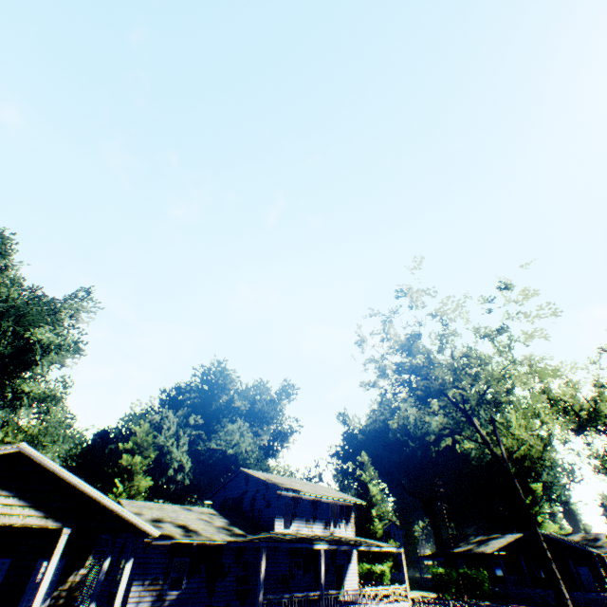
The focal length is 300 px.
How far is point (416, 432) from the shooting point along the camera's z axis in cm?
6681

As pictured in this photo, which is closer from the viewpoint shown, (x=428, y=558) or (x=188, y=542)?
(x=188, y=542)

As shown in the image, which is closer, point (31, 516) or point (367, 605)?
point (31, 516)

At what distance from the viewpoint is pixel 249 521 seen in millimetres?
25734

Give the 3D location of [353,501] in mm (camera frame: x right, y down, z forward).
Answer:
(4865, 19323, 29656)

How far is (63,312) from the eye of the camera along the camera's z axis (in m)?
41.2

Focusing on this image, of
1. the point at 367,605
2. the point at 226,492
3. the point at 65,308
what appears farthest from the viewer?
the point at 65,308

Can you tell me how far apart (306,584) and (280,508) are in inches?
224

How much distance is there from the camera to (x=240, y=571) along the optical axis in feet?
68.7

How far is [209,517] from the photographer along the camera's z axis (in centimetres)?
2369

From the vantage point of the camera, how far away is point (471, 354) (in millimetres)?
24844

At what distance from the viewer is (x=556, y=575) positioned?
1817 cm

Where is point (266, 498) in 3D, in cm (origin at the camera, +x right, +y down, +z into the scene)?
(-324, 1684, 2622)

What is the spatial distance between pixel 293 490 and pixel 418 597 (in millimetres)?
13326

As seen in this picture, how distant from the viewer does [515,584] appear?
39.0m

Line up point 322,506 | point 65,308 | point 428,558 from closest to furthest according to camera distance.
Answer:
point 322,506, point 65,308, point 428,558

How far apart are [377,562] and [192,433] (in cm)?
3557

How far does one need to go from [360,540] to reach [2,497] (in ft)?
86.8

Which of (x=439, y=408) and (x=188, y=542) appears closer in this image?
(x=188, y=542)

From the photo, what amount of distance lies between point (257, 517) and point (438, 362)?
65.6 feet

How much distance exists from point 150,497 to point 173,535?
27.6 m

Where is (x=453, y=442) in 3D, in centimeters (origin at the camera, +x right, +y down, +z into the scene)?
(3077, 2844, 6212)

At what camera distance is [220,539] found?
1991cm
